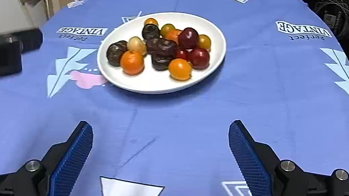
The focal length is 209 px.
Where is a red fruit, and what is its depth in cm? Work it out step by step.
Location: (199, 58)
Endpoints: (191, 64), (209, 53)
Size in pixels = √((209 − 191)² + (64 − 53)²) = 21 px
Actual size ≈ 3.6 cm
Distance from the camera = focal length × actual size ÷ size in pixels = 209 × 3.6 ÷ 21 = 35.8 cm
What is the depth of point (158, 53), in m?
0.385
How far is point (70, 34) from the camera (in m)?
0.553
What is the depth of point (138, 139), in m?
0.296
